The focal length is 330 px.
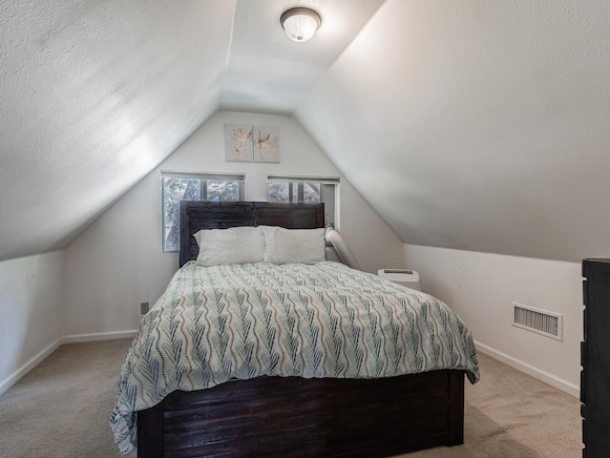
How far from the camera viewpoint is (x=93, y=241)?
10.3 ft

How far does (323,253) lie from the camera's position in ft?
10.5

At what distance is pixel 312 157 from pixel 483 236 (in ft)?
6.44

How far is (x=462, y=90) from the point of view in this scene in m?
1.76

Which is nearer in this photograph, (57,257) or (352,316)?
(352,316)

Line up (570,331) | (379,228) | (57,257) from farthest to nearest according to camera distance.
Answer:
(379,228), (57,257), (570,331)

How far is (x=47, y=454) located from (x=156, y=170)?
8.00ft

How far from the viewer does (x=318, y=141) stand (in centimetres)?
367

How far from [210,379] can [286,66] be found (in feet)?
7.39

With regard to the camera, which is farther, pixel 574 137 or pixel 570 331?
pixel 570 331

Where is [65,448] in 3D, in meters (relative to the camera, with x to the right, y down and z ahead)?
(-1.18, 1.08, 1.60)

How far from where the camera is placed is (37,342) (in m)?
2.62

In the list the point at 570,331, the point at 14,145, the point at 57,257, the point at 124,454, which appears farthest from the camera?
the point at 57,257

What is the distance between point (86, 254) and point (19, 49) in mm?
2737

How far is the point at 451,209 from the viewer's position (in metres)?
2.69

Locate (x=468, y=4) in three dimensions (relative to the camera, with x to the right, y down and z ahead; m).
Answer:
(0.70, -0.96, 1.41)

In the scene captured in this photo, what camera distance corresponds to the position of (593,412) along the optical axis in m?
0.64

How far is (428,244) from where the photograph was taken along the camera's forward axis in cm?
358

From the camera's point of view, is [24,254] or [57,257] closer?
[24,254]

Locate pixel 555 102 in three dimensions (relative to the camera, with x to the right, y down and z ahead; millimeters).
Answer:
(1096, -552, 1442)

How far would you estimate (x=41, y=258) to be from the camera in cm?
268

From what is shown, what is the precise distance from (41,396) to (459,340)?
2576 millimetres

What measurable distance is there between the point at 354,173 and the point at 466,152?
1561mm
